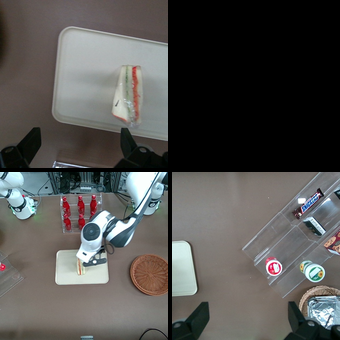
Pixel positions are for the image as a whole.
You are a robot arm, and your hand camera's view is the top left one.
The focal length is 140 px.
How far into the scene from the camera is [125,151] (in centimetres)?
12.3

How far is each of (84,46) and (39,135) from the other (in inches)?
9.96

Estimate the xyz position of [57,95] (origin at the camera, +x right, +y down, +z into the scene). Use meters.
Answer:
(-0.075, 0.033, 0.389)

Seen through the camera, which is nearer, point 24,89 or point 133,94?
point 133,94

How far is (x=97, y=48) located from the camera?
342 millimetres

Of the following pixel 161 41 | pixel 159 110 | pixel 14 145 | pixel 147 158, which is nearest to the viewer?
pixel 147 158

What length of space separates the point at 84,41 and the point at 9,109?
0.303 metres

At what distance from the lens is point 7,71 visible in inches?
15.27

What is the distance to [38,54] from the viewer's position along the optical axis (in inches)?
14.37

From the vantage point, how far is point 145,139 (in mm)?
399

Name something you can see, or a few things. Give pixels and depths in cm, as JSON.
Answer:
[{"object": "sandwich", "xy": [129, 94], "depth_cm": 30.1}]

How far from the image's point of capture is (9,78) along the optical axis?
0.393 metres

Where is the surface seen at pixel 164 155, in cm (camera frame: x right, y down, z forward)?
(5.7, 5.1, 9.2)

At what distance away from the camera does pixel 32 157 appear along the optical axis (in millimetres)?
128

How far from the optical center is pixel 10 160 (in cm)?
9.3

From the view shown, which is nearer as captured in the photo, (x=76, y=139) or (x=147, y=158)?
(x=147, y=158)

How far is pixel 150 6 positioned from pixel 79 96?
0.922ft

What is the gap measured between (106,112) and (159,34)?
244mm
